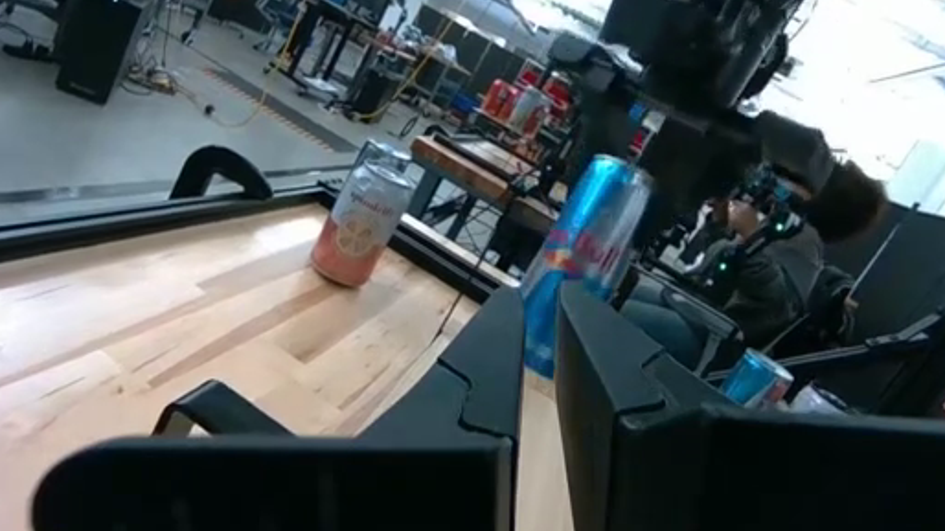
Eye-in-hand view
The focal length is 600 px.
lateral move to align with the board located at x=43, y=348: 25.6 centimeters left
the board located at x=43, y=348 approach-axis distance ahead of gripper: 19.5 centimeters
